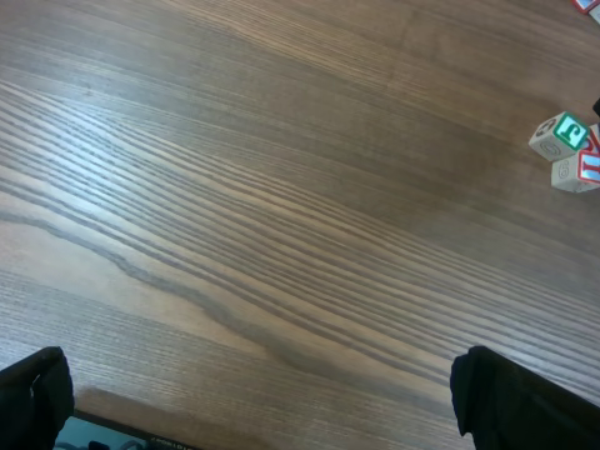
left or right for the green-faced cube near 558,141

right

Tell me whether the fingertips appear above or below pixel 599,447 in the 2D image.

above

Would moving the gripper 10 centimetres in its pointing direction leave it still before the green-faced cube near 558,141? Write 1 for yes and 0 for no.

1

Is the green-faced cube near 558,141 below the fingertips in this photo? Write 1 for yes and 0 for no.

0

